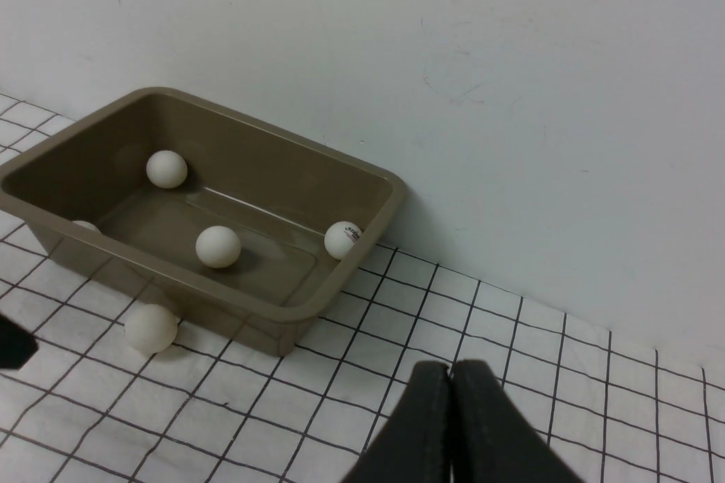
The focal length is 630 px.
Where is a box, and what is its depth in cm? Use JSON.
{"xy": [203, 279], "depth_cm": 48.1}
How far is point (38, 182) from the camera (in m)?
0.55
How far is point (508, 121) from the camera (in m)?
0.55
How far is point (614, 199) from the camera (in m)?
0.56
